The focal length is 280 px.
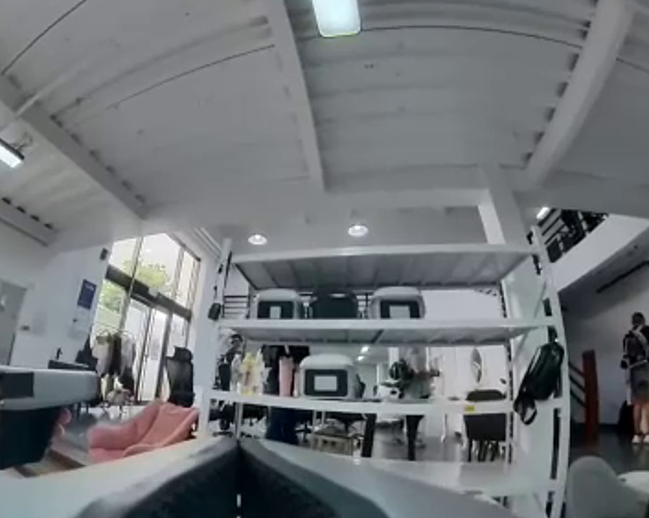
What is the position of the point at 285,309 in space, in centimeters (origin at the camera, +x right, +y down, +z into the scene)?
(-23.4, 31.5, 171.7)

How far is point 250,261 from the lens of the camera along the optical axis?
1752mm

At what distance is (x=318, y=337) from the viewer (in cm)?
192.1

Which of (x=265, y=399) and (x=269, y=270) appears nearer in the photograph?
(x=265, y=399)

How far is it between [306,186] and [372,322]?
158.0 cm

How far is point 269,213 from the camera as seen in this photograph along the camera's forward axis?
2604mm

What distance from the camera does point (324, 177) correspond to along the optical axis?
261.8cm

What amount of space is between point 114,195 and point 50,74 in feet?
4.314

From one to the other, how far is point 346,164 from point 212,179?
125.2 cm

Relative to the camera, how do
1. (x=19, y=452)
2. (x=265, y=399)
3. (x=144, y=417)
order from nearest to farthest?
1. (x=19, y=452)
2. (x=265, y=399)
3. (x=144, y=417)

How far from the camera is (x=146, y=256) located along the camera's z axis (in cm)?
518.5

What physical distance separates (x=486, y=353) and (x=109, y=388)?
21.014ft

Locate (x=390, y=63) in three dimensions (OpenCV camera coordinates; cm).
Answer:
(48.1, -124.8, 170.0)

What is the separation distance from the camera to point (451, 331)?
157.1 cm

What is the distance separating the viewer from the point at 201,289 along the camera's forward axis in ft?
22.296

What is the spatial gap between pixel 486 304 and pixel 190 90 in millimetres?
5018

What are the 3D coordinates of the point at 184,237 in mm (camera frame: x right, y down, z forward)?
(-3414, -612, 6335)

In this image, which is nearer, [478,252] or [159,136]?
[478,252]

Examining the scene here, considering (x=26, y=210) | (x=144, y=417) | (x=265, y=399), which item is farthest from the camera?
(x=26, y=210)

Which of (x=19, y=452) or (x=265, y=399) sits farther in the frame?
(x=265, y=399)

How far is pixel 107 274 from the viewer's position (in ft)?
13.334

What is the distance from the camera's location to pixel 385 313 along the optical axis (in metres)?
1.652

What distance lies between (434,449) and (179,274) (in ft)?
21.498
